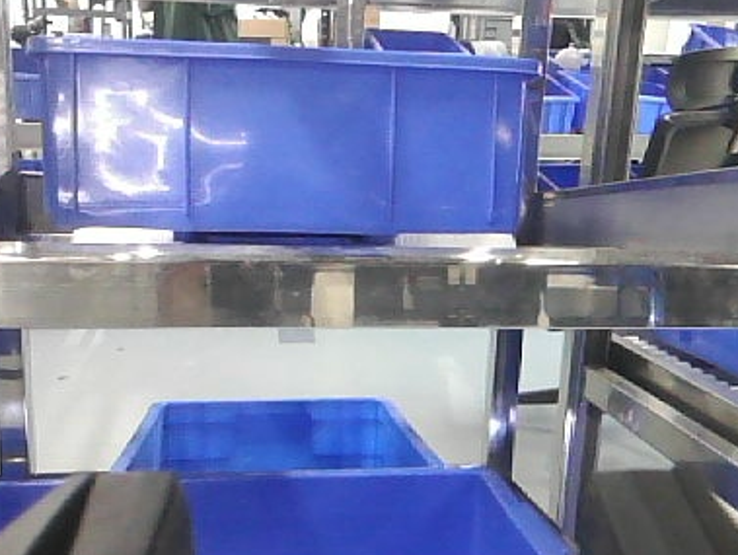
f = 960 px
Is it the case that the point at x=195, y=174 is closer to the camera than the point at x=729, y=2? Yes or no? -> Yes
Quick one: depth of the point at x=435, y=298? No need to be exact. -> In camera coordinates, the point at x=435, y=298 has a depth of 512 millimeters.
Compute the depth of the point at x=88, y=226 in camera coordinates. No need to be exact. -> From where the picture was taken, the point at x=88, y=226 is about 850 millimeters away.
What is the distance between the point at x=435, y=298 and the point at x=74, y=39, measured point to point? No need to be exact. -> The direct distance between the point at x=435, y=298 and the point at x=74, y=39 works out to 454 millimeters.
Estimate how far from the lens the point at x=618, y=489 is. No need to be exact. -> Seen from the camera, the point at x=618, y=489 lies at a depth of 107 millimeters.
